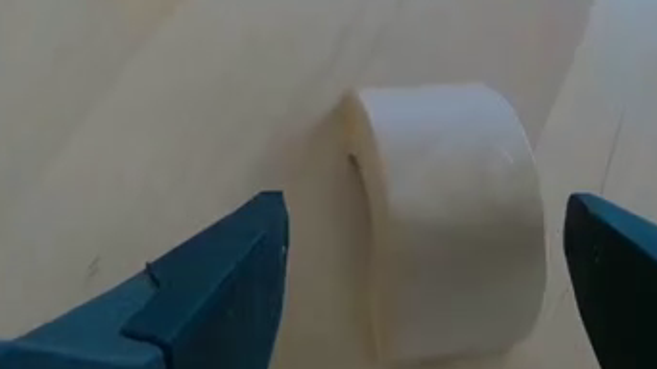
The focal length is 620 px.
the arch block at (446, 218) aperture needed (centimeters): 4
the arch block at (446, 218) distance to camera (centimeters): 12
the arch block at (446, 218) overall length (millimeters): 59
